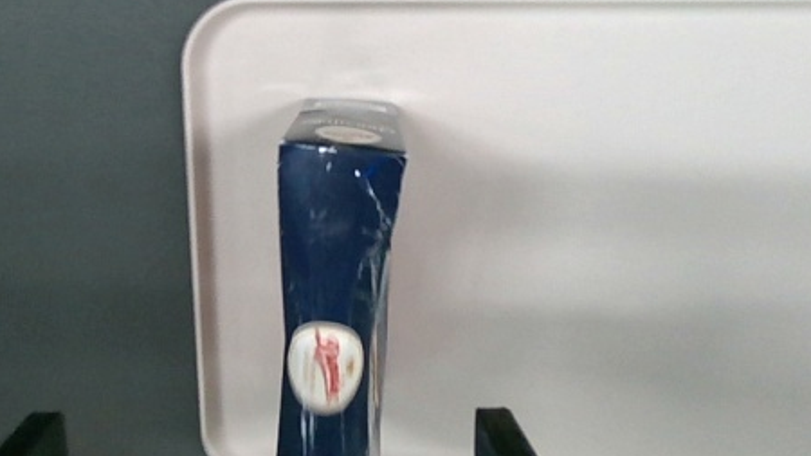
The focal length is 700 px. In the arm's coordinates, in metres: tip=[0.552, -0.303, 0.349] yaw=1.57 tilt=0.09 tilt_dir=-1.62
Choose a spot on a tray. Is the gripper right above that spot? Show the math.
Tray: at (638, 251)
Spot straight below the gripper: (326, 227)
Gap right in the image ~ 0.157 m
Gap up in the image ~ -0.011 m
Image right, in the arm's axes = (cos(yaw), sin(yaw)) = (cos(1.57), sin(1.57)) = (0.001, 1.000)
Image up, in the arm's axes = (-sin(yaw), cos(yaw)) = (-1.000, 0.001)
Move = gap right * image right + gap up * image up = 0.157 * (0.001, 1.000) + (-0.011) * (-1.000, 0.001) = (0.011, 0.157) m
Goal = tip + move = (0.552, -0.303) + (0.011, 0.157) = (0.563, -0.146) m
Distance to move = sqrt(0.011**2 + 0.157**2) = 0.157 m
Lined up (within 0.02 m)? 0.157 >= 0.02, so no
